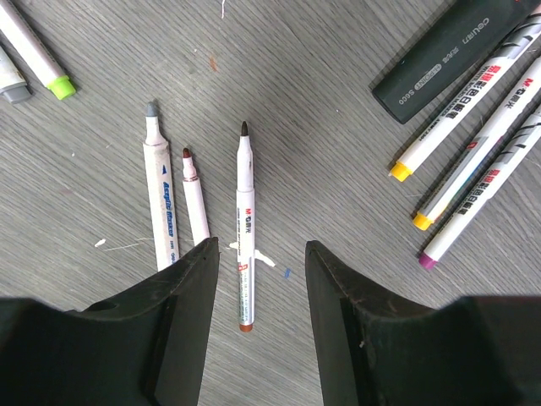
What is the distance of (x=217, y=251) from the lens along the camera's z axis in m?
0.146

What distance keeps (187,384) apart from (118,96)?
0.444 feet

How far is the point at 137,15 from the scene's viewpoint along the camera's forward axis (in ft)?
0.486

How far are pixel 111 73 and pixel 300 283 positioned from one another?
0.523ft

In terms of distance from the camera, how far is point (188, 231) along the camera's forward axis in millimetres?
195

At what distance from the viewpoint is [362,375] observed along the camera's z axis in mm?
65

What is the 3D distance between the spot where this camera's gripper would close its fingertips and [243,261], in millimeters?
49

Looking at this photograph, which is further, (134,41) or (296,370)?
(296,370)

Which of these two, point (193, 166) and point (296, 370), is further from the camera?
point (296, 370)

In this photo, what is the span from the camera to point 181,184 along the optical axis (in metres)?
0.183

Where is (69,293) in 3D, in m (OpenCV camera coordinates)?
(-0.126, 0.055, 0.211)

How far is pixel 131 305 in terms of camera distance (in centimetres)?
7.4

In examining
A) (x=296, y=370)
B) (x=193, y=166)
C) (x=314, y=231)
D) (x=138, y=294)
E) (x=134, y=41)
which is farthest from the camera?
(x=296, y=370)

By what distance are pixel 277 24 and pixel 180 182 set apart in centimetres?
9.3

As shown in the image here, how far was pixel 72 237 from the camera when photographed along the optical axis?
19.4 cm

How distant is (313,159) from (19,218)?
6.68 inches

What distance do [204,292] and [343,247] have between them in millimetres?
113

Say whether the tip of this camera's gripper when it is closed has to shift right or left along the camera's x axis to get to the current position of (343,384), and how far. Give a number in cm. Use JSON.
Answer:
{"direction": "right", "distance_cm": 2.1}

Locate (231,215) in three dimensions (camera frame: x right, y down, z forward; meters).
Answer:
(-0.020, 0.005, 0.192)

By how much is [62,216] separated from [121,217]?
3.3 centimetres

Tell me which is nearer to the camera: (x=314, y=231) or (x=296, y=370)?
(x=314, y=231)

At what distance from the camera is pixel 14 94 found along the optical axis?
0.501 ft

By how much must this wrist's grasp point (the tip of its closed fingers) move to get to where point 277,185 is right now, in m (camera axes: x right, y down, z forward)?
(0.009, -0.030, 0.036)

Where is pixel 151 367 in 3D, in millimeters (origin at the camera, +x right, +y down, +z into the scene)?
(-22, 31, 64)

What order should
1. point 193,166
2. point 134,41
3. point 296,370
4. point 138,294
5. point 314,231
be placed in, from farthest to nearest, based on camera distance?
point 296,370
point 314,231
point 193,166
point 134,41
point 138,294

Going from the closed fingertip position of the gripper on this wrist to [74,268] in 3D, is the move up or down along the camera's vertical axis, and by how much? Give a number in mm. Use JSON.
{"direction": "down", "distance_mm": 20}

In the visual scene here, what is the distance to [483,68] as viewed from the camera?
6.16 inches
